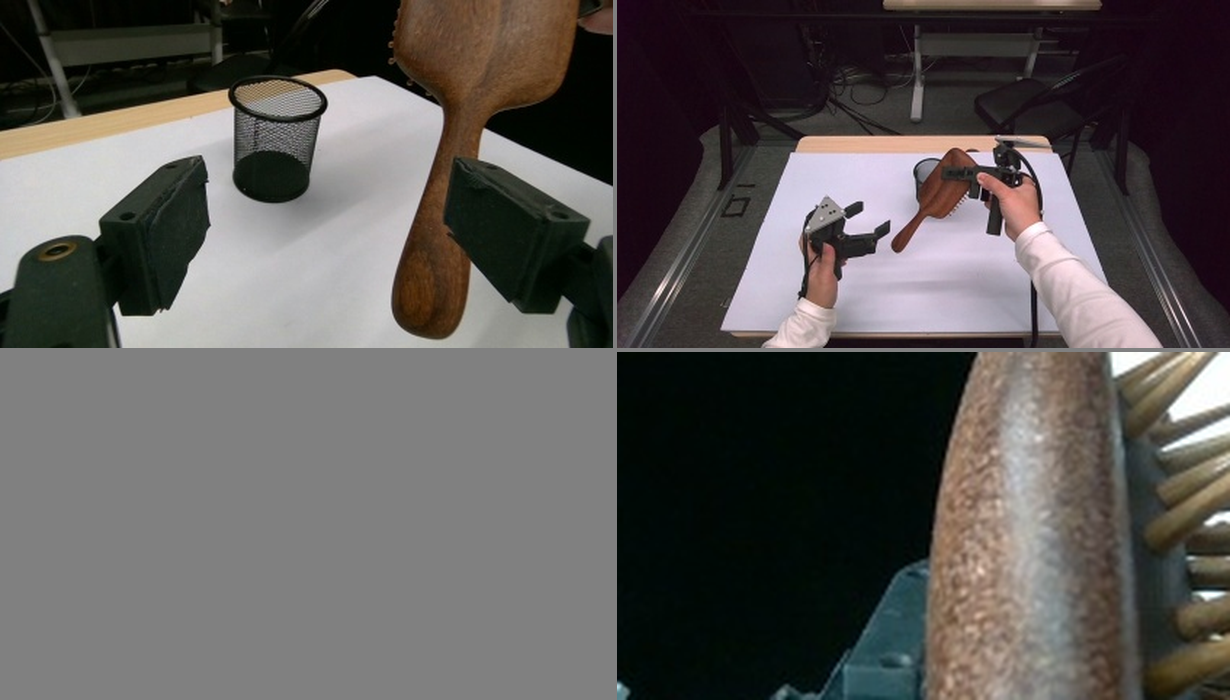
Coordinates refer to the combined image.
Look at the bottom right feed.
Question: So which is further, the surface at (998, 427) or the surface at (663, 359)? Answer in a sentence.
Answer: The surface at (663, 359) is more distant.

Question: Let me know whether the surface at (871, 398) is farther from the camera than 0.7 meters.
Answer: Yes.

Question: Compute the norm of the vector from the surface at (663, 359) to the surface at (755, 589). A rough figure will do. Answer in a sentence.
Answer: It's about 0.4 meters.

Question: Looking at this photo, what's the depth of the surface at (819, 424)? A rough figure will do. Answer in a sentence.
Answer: I'd estimate 1.3 meters.

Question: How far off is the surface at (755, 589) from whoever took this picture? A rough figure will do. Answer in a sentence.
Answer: Its depth is about 1.3 meters.

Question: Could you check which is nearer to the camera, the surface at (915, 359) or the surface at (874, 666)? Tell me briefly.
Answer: The surface at (874, 666), it seems.

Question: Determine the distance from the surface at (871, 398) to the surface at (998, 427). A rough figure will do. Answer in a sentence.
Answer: I'd say 1.3 meters.

